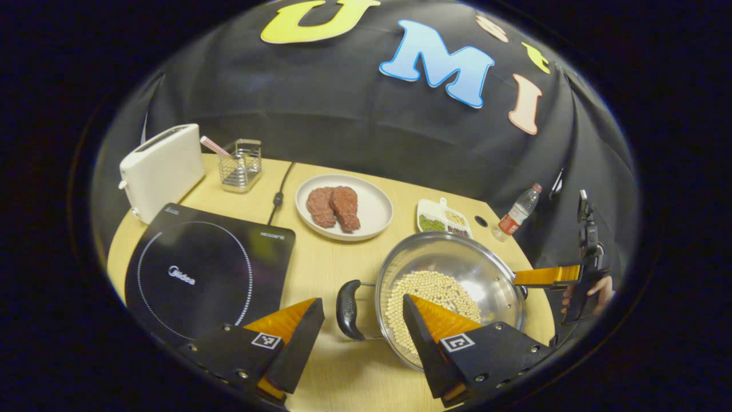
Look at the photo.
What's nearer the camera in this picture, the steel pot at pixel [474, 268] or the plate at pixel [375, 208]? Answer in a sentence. Of the steel pot at pixel [474, 268] and the plate at pixel [375, 208], nearest the camera position is the steel pot.
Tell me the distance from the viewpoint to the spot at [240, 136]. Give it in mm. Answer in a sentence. The camera sees the spot at [240, 136] at a depth of 451 mm.
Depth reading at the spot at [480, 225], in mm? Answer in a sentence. From where the picture was taken, the spot at [480, 225] is about 542 mm away.
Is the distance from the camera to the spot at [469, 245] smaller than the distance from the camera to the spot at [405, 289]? No
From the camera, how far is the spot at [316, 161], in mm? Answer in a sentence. The spot at [316, 161] is at a depth of 562 mm.
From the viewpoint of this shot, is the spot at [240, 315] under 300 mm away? Yes
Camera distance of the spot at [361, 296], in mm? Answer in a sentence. The camera sees the spot at [361, 296] at a depth of 248 mm.
